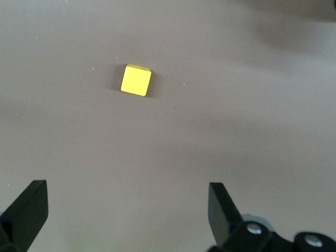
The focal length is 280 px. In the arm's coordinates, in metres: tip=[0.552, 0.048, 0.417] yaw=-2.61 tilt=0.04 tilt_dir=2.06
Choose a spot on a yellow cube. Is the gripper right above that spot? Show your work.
Yellow cube: at (136, 81)
Going straight down, the gripper lands at: (141, 90)
Gap right in the picture ≈ -0.009 m
Gap up in the picture ≈ 0.018 m
Picture right, in the arm's axes = (cos(yaw), sin(yaw)) = (cos(-2.61), sin(-2.61)) = (-0.862, -0.507)
Picture up, in the arm's axes = (-sin(yaw), cos(yaw)) = (0.507, -0.862)
Move = gap right × picture right + gap up × picture up = -0.009 × (-0.862, -0.507) + 0.018 × (0.507, -0.862) = (0.017, -0.011) m
Target = tip + move = (0.552, 0.048) + (0.017, -0.011) = (0.569, 0.037) m
Length of the move = √(0.017² + (-0.011)²) = 0.02025 m
Lined up (within 0.02 m)? 0.02025 ≥ 0.02, so no
